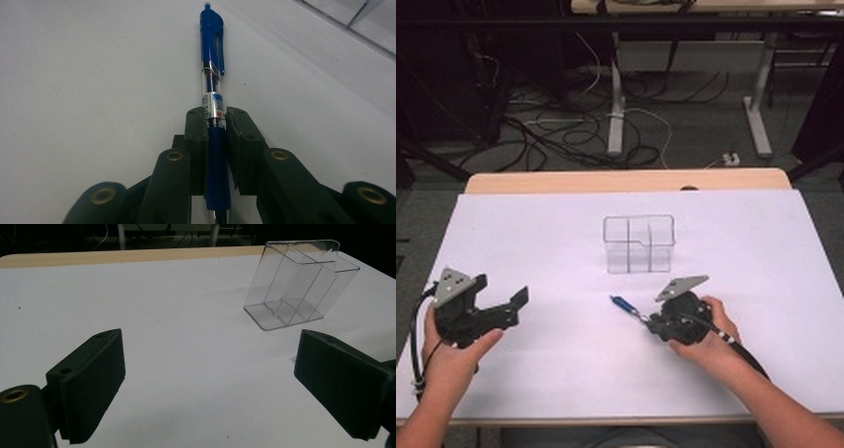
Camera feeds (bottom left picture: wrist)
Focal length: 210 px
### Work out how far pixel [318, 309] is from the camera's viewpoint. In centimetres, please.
31.4 centimetres

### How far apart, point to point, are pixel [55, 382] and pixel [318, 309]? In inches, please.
13.4 inches

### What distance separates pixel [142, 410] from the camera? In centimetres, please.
19.3 centimetres

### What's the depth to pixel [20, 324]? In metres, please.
0.245 metres

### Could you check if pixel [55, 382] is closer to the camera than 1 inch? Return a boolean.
false

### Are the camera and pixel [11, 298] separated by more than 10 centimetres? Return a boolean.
true

